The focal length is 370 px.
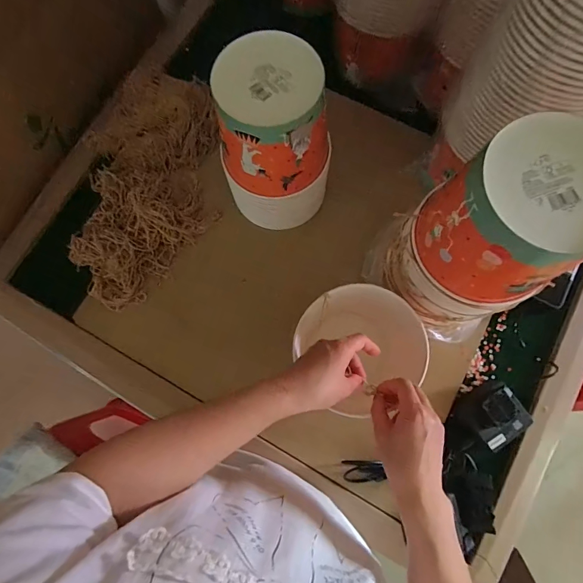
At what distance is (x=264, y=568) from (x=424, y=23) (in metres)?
0.744

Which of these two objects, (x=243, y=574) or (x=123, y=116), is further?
(x=123, y=116)

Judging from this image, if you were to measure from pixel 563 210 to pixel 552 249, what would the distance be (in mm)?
43

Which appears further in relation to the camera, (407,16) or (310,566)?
(407,16)

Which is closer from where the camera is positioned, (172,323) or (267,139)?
(267,139)

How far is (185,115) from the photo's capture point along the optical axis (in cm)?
64.9

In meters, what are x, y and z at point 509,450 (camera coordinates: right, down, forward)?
(0.319, 0.233, 0.541)

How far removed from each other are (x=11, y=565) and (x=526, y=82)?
57.7 cm

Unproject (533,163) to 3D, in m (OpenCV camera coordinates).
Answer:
(0.209, -0.111, 0.321)

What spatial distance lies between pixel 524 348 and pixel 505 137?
388mm

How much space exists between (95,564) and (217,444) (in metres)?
0.134

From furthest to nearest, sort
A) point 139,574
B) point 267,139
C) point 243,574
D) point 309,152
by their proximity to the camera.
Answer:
1. point 309,152
2. point 267,139
3. point 243,574
4. point 139,574

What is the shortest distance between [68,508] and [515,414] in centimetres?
53.8

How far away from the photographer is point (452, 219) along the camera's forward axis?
0.357 m

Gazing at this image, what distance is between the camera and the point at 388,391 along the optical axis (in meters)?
0.443

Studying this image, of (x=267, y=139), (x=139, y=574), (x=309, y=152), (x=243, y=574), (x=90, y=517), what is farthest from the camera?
(x=309, y=152)

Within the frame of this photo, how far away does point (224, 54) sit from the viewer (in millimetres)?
422

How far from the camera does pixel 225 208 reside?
2.099 ft

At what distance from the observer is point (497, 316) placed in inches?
23.65

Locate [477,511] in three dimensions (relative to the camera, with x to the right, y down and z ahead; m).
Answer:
(0.260, 0.307, 0.519)

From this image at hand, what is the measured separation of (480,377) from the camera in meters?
0.583

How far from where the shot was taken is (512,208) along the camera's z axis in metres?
0.307

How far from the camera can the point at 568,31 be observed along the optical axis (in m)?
0.319
